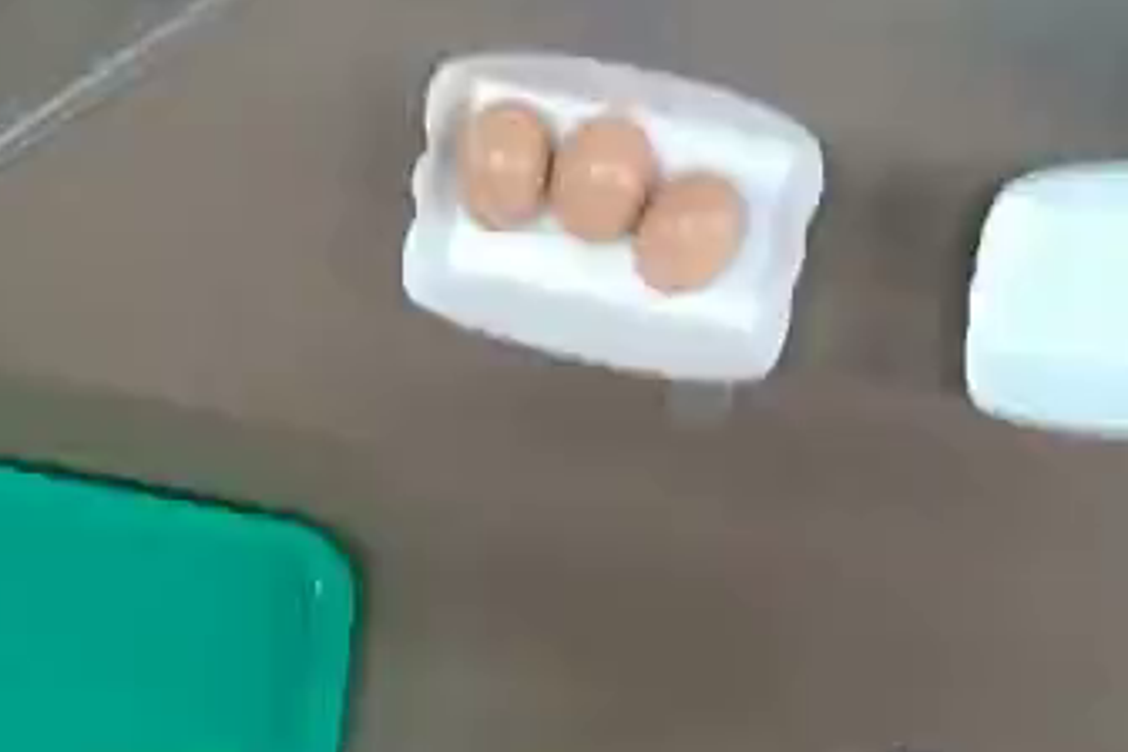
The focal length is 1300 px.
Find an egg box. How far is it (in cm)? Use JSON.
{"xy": [562, 297], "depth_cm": 58.4}
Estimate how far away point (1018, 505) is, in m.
0.620
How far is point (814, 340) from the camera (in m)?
0.604
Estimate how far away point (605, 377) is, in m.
0.617
